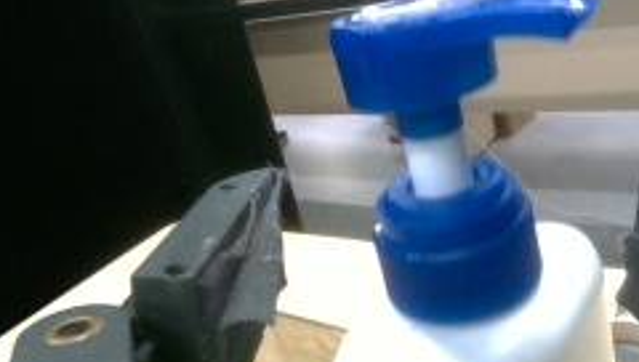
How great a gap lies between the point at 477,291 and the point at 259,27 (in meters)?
1.96

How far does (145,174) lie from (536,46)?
3.566 ft

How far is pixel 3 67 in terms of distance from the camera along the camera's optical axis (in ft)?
4.42

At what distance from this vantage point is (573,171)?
6.023 ft

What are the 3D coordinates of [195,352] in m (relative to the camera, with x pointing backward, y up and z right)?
(-0.075, -0.021, -0.015)

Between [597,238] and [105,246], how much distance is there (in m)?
1.29

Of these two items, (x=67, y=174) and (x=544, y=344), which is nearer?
(x=544, y=344)

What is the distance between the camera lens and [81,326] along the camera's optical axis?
2.83 inches

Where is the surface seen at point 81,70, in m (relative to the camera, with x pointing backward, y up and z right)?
(-1.459, 0.264, -0.558)

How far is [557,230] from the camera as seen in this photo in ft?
0.51

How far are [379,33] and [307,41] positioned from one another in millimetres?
1844

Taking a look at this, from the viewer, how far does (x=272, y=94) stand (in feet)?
6.88

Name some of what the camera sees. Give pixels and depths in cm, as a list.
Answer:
- blue cap (456, 240): 11.3 cm

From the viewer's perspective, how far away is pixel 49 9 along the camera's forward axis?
1397 millimetres

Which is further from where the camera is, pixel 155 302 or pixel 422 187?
pixel 422 187

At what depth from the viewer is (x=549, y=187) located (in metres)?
1.79

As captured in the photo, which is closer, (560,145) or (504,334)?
(504,334)

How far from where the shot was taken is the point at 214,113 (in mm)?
1546
